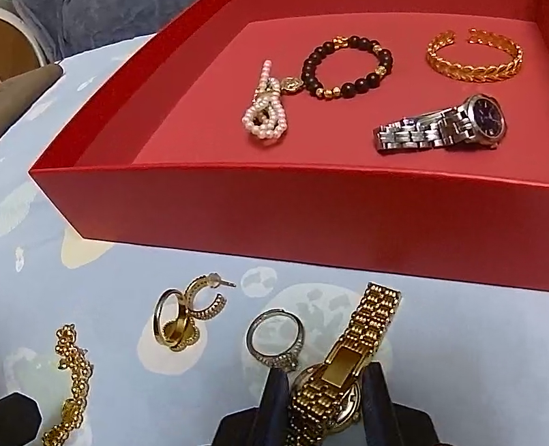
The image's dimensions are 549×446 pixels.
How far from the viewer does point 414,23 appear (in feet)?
0.874

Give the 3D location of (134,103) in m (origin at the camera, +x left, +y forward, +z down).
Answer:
(0.082, 0.230, -0.070)

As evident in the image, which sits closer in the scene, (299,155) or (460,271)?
(460,271)

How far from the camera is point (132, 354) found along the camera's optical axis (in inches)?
5.95

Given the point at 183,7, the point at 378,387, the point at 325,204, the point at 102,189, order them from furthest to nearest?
1. the point at 183,7
2. the point at 102,189
3. the point at 325,204
4. the point at 378,387

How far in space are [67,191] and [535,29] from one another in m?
0.306

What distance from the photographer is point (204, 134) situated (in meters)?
0.233

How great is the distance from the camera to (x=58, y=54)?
1012 mm

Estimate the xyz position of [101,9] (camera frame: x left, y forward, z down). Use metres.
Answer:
(0.439, 0.888, -0.535)

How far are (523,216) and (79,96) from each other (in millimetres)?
367

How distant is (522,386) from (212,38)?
291 millimetres

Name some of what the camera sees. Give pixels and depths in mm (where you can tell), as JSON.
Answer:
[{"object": "red box", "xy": [357, 230], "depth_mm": 130}, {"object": "gold chain bracelet", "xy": [80, 390]}, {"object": "pearl bracelet", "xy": [265, 114]}, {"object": "gold bangle", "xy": [473, 56]}, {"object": "silver ring", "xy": [277, 340]}, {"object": "dark bead bracelet", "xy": [348, 66]}]

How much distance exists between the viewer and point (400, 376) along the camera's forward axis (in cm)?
11.8

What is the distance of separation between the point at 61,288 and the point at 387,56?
21.9 cm

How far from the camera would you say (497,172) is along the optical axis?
0.526 ft

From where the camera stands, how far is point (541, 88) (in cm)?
19.0

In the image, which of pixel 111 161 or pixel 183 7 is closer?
pixel 111 161

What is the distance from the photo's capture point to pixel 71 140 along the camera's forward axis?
191mm
